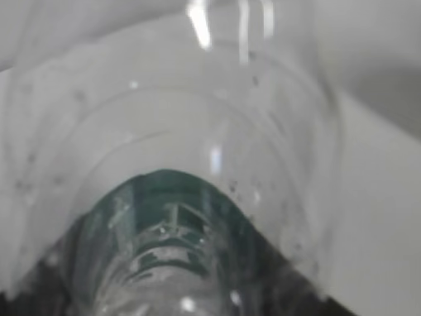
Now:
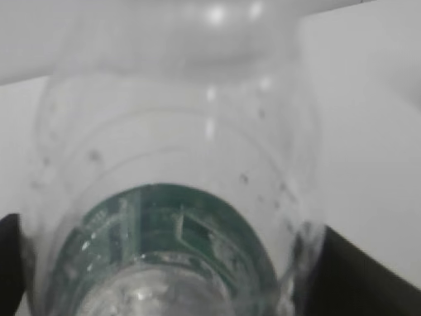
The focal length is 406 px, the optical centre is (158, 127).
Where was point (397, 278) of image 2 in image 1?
on the gripper
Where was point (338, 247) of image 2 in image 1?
on the gripper
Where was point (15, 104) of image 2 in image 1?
out of view
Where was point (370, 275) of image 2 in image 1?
on the gripper
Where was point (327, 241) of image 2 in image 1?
on the gripper
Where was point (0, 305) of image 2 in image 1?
on the gripper
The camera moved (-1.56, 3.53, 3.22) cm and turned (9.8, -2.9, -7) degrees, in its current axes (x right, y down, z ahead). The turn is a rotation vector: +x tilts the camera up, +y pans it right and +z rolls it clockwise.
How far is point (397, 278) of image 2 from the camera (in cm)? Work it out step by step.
Match in image 1: it moves with the camera, so can't triangulate
Depth: about 8.7 cm
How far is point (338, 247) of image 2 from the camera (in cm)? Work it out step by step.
Match in image 1: it moves with the camera, so can't triangulate
Depth: about 9.8 cm
